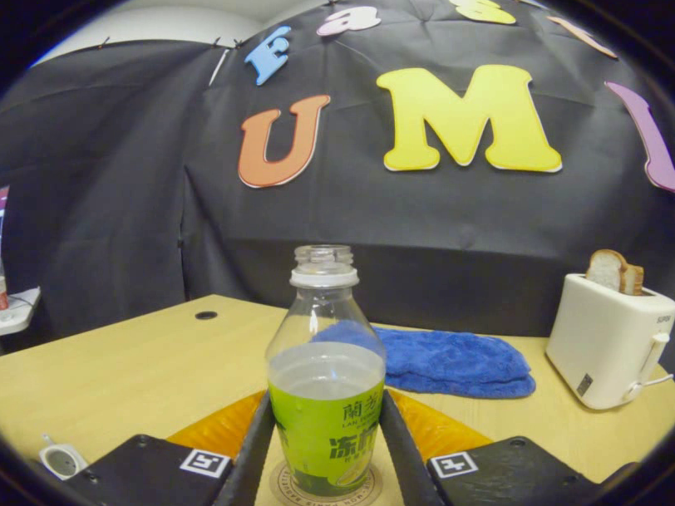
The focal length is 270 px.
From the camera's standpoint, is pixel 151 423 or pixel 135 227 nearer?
pixel 151 423

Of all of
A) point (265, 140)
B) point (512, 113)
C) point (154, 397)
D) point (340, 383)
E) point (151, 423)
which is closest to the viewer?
point (340, 383)

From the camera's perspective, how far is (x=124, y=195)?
0.738 metres

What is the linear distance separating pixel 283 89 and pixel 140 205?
2.204ft

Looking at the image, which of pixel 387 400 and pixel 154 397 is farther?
pixel 154 397

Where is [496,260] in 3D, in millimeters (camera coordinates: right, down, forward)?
(280, 9, 410)

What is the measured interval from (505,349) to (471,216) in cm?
26.3

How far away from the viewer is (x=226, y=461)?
2.09 inches

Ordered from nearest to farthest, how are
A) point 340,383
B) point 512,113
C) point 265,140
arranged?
point 340,383 < point 512,113 < point 265,140

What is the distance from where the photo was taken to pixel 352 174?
557 millimetres

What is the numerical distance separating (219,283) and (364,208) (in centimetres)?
55.1

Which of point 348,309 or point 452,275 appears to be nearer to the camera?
point 348,309

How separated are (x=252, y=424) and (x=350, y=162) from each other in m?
0.573

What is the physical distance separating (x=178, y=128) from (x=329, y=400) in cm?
120.6

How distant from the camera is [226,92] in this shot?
2.802ft

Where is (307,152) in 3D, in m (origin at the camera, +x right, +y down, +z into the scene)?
(-0.072, -0.287, 0.624)

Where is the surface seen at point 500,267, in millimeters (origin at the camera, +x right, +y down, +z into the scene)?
(288, 23, 408)

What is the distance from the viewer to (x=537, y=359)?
12.54 inches

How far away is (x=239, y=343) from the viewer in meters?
0.435

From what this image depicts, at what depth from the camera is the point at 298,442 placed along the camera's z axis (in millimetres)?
99

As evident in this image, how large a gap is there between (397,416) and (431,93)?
24.93 inches

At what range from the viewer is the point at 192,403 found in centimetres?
24.1

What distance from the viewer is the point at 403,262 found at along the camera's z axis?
0.500 metres
